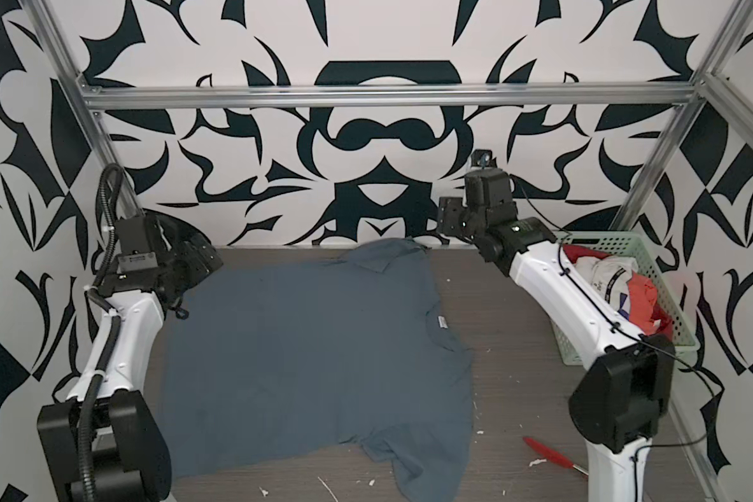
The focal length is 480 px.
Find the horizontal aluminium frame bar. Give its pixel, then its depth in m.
(85, 88), 0.936 m
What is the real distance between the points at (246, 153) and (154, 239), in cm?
44.6
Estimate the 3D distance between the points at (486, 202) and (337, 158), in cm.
48.5
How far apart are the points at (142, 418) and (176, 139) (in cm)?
75.3
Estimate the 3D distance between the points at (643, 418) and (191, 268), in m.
0.685
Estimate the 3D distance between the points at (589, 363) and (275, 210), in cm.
84.1
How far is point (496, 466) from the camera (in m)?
0.882
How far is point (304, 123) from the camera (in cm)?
102.5
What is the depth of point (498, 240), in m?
0.669
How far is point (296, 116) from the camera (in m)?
1.010
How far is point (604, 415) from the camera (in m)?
0.544
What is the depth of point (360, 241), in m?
1.255
